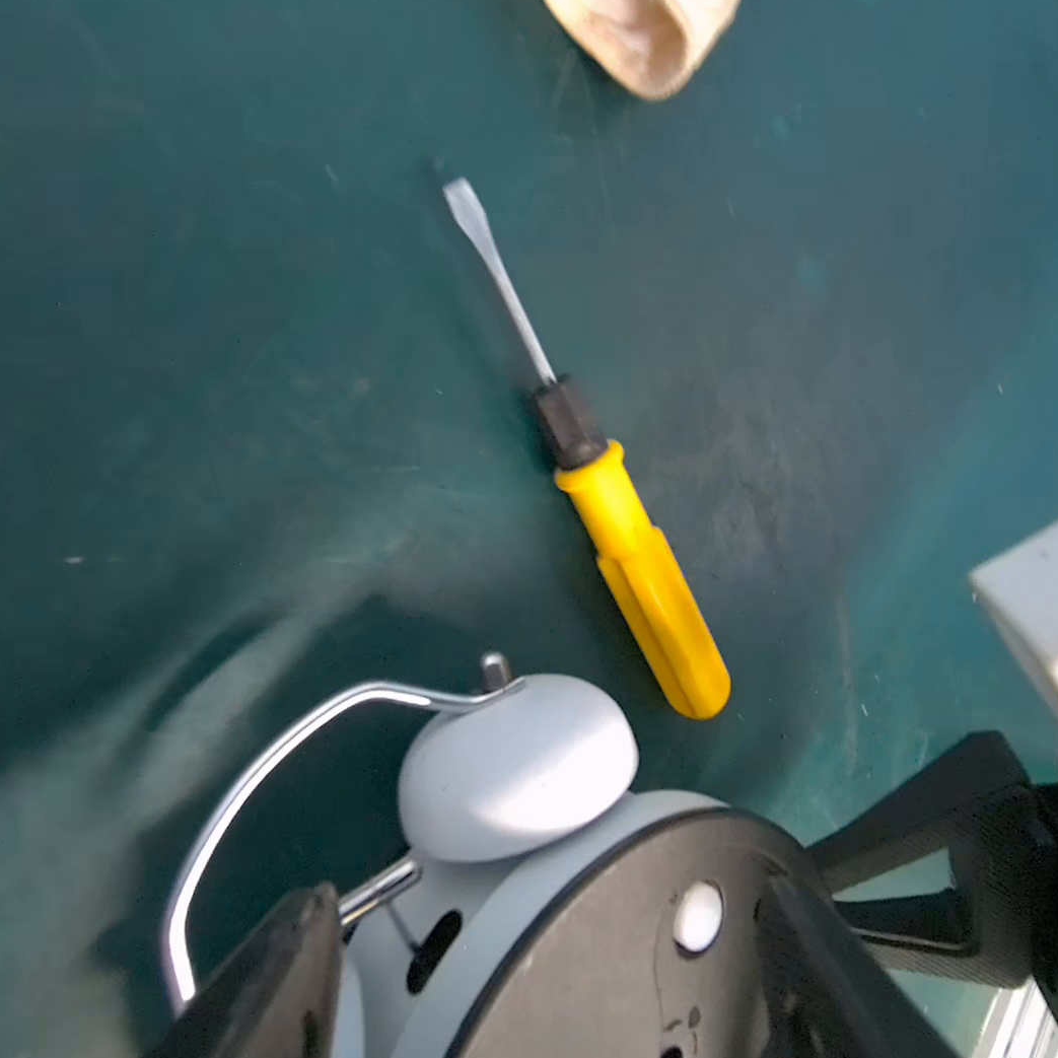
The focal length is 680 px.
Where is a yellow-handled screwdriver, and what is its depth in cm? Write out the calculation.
Pixel: (637, 560)
Opposite edges: (448, 184), (714, 715)
Apparent span = sqrt((714 - 448)^2 + (715 - 184)^2) = 594 px
True span: about 14.5 cm
Distance from the camera = focal length * true span / apparent span = 680 * 14.5 / 594 = 16.6 cm
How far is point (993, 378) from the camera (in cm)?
31.3
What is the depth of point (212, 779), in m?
0.13
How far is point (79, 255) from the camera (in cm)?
11.7
